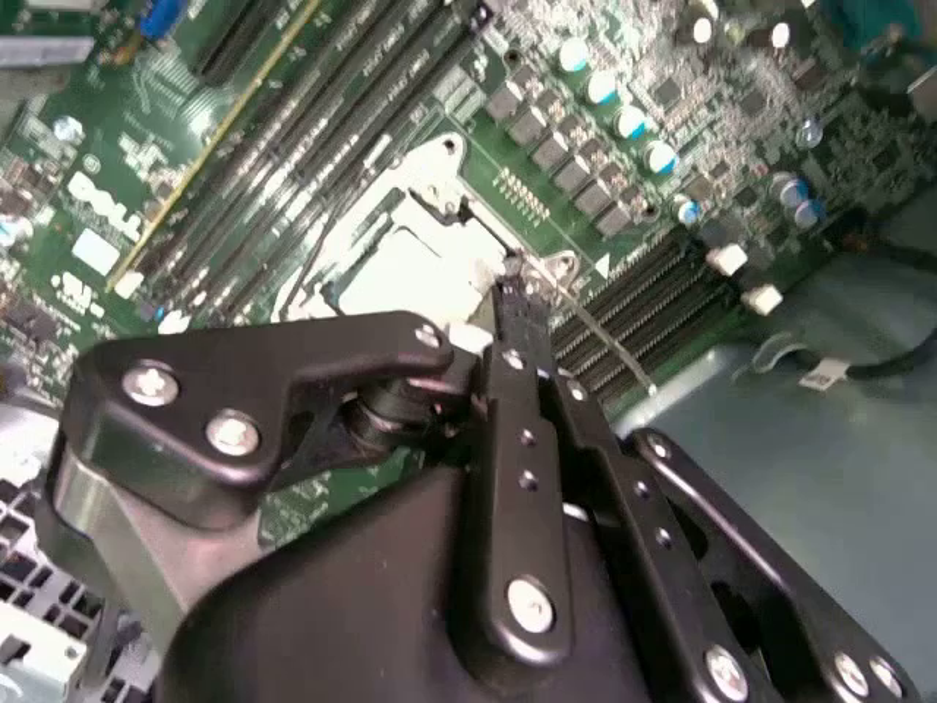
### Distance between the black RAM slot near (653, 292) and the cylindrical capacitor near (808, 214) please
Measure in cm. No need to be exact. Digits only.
6

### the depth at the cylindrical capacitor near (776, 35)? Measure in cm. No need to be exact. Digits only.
17

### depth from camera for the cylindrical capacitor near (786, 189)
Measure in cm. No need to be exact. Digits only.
19

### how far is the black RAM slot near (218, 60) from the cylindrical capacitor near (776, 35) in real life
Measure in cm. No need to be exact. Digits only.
17

